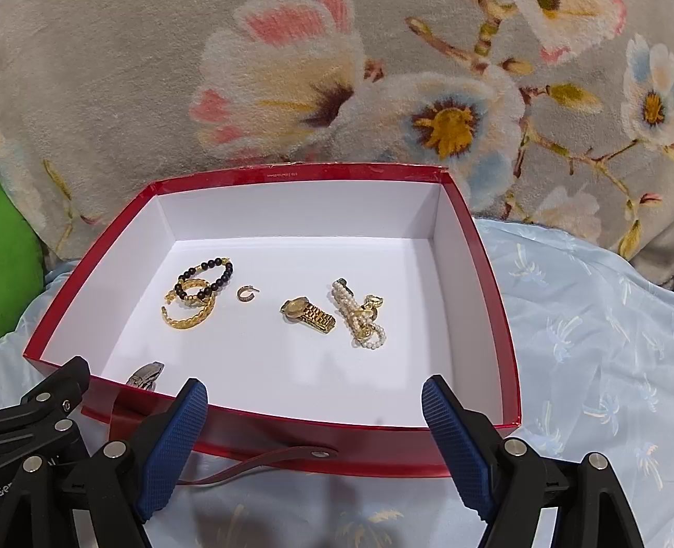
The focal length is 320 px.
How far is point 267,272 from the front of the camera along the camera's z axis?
1.061ft

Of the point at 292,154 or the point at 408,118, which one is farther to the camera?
the point at 292,154

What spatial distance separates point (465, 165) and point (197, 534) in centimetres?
40.9

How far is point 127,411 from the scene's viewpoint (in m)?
0.15

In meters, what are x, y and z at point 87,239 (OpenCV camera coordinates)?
(-0.360, -0.058, 0.366)

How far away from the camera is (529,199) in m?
0.35

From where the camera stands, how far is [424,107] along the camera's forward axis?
0.916ft

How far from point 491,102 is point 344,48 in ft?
0.50

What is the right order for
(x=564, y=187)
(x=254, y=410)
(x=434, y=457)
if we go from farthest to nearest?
(x=564, y=187)
(x=254, y=410)
(x=434, y=457)

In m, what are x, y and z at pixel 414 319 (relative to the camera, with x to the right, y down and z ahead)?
(0.068, 0.039, 0.274)

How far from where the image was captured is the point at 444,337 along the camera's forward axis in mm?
259

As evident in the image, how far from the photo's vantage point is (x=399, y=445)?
140mm

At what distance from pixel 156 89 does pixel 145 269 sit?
198 mm

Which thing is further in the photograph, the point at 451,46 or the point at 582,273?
the point at 582,273

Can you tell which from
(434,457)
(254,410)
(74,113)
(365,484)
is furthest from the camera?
(74,113)

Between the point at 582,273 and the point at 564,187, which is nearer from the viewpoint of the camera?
the point at 582,273

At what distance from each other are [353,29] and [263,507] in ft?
1.24

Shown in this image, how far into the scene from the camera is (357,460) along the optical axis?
0.547 ft

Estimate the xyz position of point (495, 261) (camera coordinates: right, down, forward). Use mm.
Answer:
(169, -15, 315)

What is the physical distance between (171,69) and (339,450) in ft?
1.14

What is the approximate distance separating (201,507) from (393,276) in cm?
25.9

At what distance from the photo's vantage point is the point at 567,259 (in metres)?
0.30

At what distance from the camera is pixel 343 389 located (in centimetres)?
23.1
